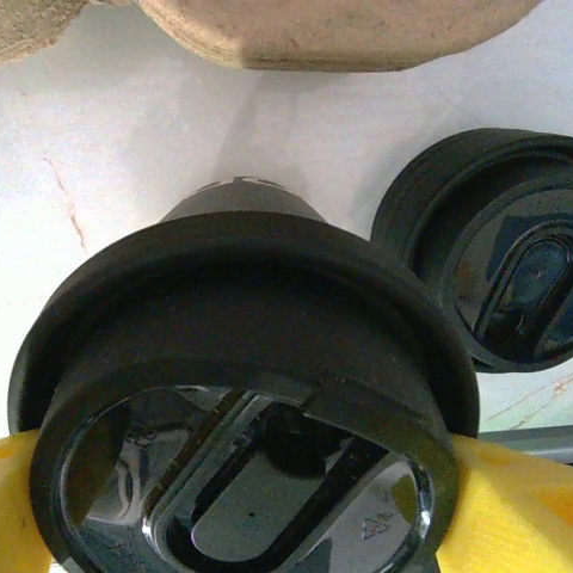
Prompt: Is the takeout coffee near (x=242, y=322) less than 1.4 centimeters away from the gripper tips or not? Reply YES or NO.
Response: NO

